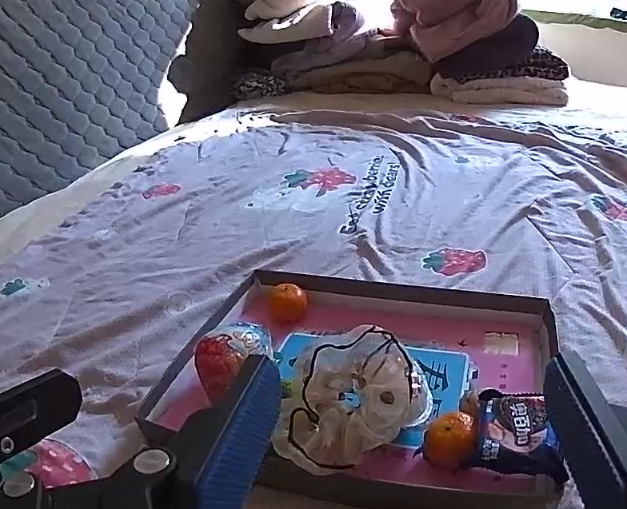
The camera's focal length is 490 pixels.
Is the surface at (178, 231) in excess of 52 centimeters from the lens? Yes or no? Yes.
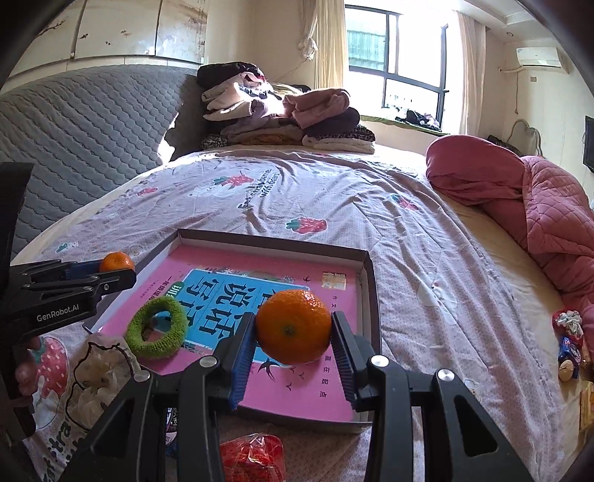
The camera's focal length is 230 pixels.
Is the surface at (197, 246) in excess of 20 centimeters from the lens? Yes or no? Yes.
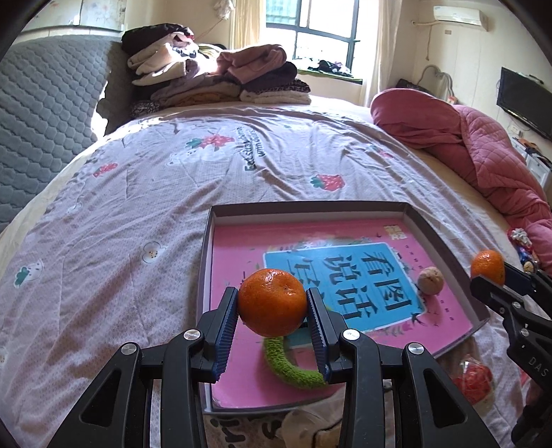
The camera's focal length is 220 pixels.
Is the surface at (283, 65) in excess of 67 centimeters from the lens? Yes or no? Yes.
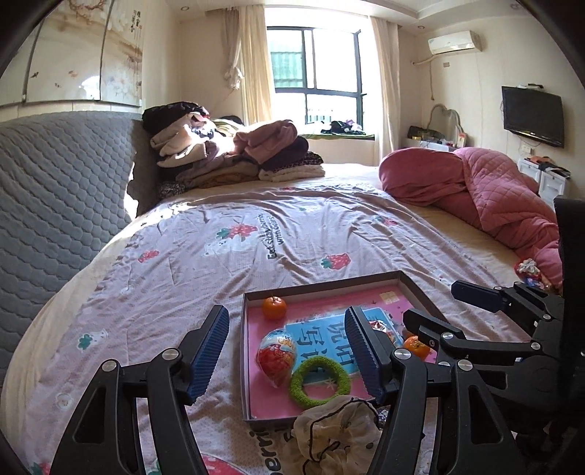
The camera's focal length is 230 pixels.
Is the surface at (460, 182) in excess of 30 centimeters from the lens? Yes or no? Yes.
